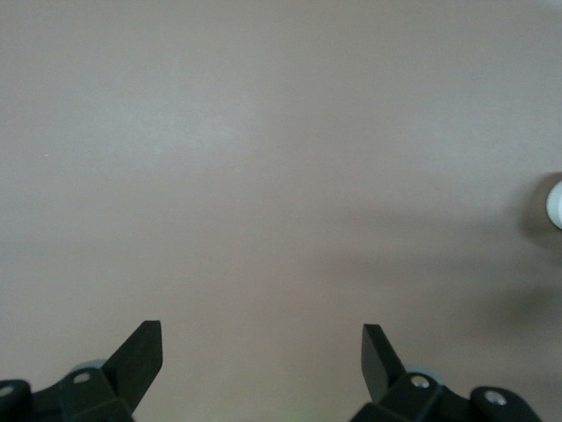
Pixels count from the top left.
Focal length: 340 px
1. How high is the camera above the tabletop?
599mm
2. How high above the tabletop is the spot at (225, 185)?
0mm
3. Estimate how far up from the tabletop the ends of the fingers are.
445mm
